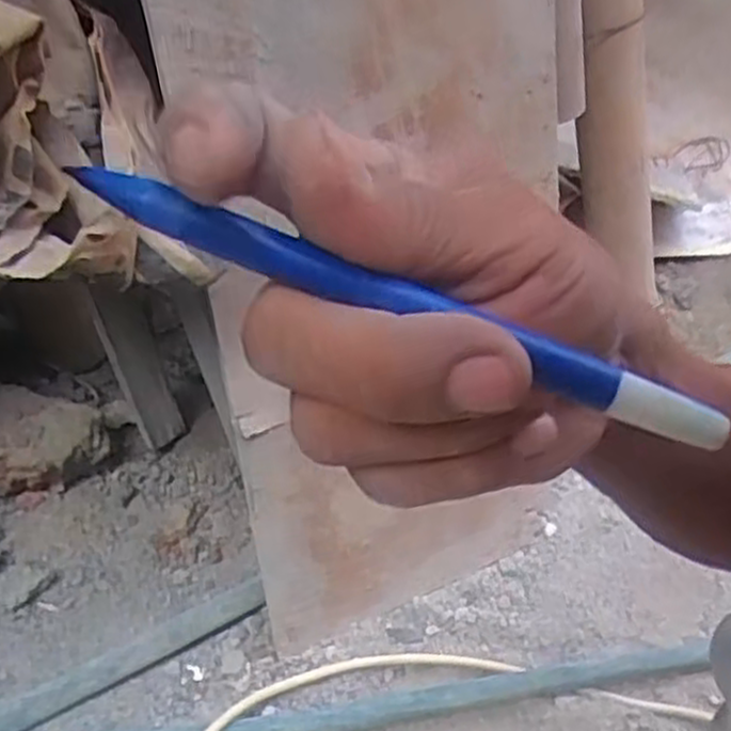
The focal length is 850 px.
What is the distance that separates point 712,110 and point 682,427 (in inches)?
44.06

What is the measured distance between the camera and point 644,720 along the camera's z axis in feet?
1.880

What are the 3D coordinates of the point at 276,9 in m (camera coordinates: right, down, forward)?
(-0.045, -0.182, 0.445)

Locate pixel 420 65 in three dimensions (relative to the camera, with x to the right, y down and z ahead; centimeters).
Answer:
(3.2, -17.1, 49.4)

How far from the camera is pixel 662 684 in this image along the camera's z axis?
60.2cm

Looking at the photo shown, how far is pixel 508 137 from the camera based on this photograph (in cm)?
53.0

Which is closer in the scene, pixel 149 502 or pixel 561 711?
pixel 561 711

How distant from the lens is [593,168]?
80.0 centimetres

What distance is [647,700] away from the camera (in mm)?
587

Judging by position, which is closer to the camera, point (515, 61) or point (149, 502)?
point (515, 61)

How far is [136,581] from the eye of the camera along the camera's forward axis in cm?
58.2

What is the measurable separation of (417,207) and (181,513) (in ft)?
1.641

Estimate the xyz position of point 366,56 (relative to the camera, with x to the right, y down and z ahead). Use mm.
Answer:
(1, -167, 470)

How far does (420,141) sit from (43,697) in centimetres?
40.1

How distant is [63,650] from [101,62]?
1.185ft

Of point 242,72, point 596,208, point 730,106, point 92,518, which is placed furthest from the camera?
point 730,106

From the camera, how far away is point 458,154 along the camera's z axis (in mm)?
521

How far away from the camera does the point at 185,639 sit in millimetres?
545

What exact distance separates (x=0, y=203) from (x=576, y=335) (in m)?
0.289

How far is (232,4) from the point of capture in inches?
16.79

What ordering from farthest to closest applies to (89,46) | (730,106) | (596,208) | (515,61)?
(730,106), (596,208), (515,61), (89,46)

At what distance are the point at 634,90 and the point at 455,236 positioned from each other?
0.709 m

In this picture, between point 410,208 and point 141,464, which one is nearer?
point 410,208
